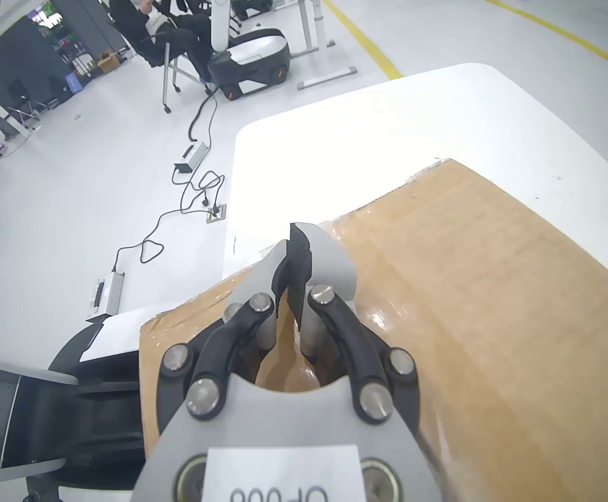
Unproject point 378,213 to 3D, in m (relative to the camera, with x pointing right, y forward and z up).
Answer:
(0.050, 0.136, 0.017)

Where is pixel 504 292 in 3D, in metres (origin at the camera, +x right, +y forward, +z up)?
(0.095, 0.096, -0.022)

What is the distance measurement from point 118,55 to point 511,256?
5368 millimetres

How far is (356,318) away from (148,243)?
1.495 meters

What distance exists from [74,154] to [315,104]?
9.556 ft

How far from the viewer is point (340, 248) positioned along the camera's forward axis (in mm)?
99

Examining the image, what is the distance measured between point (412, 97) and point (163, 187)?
1568 mm

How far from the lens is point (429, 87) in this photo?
0.444 meters

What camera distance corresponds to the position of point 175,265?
1169 millimetres

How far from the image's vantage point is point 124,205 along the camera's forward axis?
155.0cm

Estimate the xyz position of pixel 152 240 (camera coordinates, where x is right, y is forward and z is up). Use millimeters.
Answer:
(-819, 1307, 12)

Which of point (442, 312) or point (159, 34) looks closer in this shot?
point (442, 312)

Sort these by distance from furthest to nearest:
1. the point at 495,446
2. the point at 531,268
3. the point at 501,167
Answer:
the point at 501,167 > the point at 531,268 > the point at 495,446

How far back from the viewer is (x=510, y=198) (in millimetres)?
117

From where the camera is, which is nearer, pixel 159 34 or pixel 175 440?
pixel 175 440

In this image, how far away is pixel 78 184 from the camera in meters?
1.875

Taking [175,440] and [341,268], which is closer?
[175,440]

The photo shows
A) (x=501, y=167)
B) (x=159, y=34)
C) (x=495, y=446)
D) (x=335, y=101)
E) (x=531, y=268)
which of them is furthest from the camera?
(x=159, y=34)

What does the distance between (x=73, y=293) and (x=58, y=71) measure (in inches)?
170.04

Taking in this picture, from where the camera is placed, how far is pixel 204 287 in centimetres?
105.7

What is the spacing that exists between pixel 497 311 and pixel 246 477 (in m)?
0.111

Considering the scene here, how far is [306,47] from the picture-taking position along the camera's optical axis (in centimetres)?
200.3

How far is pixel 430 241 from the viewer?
0.117 metres
